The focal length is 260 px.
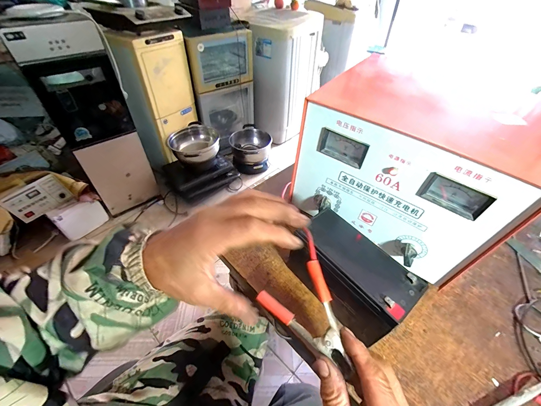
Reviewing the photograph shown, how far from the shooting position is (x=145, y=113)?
4.317 ft

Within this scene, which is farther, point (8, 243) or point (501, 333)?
point (8, 243)

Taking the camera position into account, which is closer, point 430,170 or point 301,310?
point 430,170

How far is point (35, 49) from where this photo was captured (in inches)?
32.12

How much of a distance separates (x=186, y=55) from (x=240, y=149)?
0.67m

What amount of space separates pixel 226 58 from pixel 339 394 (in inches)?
65.37

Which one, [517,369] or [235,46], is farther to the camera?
[235,46]

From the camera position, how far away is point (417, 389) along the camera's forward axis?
30.1cm

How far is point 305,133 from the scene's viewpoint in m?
0.35

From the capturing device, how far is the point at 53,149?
1.34m

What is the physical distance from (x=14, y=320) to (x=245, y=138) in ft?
5.43

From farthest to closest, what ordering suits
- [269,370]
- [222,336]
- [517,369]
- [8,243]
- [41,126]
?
[41,126], [8,243], [269,370], [222,336], [517,369]

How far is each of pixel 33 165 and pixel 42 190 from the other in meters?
0.33

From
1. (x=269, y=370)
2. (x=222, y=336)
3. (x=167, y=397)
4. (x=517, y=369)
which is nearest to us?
(x=517, y=369)

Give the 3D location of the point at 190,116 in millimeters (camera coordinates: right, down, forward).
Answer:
(-472, -509, 1500)

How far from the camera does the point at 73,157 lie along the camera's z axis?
1.25 metres

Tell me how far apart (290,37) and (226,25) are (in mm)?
381

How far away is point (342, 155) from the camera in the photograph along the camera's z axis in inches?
13.61

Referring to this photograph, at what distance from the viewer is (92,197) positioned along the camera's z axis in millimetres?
1304

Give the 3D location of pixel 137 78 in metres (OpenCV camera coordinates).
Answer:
(-0.625, -0.583, 1.196)

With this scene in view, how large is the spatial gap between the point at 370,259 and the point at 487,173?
0.633ft

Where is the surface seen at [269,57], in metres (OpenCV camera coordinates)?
(-0.003, -0.916, 1.608)

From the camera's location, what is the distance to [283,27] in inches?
59.75
